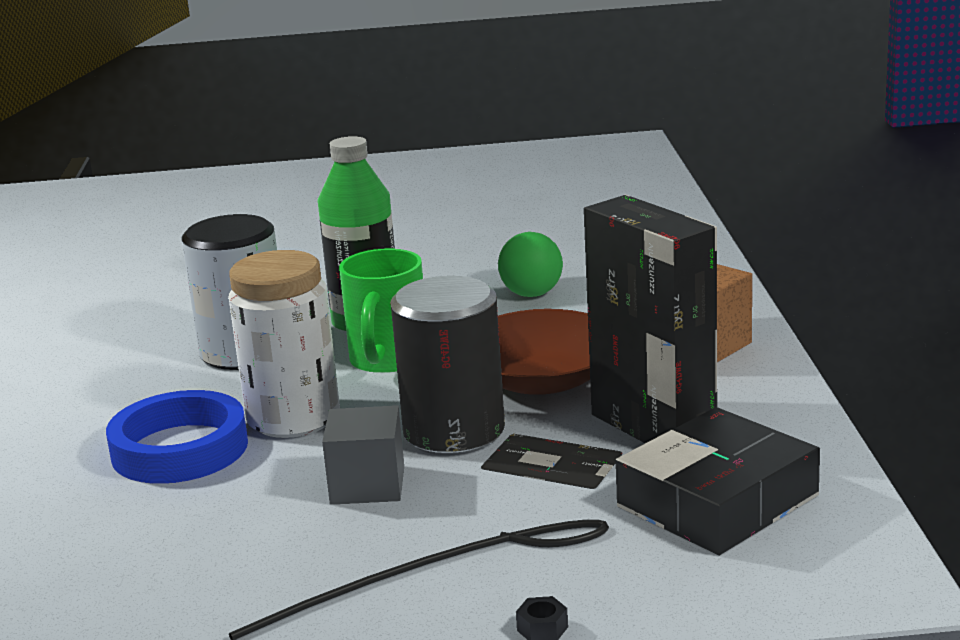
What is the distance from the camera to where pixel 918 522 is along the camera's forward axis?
2195mm

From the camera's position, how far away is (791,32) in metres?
5.00

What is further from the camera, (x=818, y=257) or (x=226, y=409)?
(x=818, y=257)

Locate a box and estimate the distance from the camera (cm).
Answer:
[650,316], 101.1 cm

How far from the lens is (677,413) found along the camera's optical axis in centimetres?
101.9

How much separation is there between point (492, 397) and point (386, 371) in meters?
0.16

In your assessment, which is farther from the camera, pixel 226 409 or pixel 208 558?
pixel 226 409

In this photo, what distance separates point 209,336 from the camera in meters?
1.21

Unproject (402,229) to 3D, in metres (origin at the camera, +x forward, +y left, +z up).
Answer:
(1.497, 0.077, 0.090)

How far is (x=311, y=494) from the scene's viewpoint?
3.358 ft

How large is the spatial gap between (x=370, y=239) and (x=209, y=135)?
3.19 m

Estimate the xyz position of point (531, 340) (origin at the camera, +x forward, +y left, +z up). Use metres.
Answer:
(1.204, -0.041, -0.016)

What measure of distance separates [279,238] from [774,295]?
169.2 centimetres

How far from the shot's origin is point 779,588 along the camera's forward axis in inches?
34.89

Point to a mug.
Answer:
[374, 303]

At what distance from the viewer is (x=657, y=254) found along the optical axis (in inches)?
38.82

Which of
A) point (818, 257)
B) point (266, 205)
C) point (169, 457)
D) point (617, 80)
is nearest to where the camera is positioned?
point (169, 457)

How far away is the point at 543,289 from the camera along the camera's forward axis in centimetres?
129.6

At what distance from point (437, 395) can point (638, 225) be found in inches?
7.15
